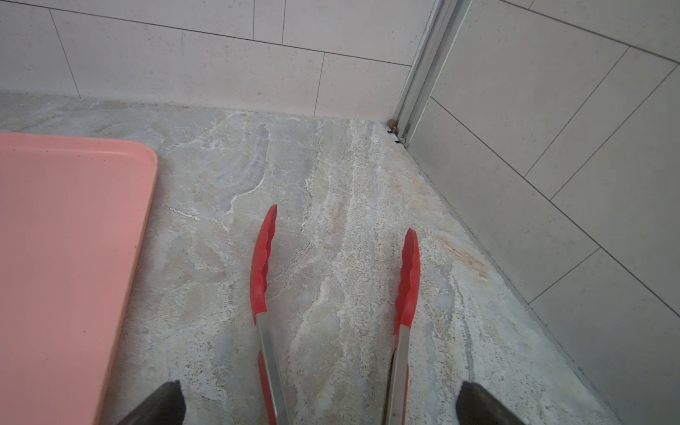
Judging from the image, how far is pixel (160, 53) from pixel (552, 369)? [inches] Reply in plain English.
Straight line: 19.6 inches.
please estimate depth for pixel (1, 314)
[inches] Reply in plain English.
Roughly 5.4 inches.
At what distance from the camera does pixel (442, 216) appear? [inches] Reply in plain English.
Approximately 12.6 inches.
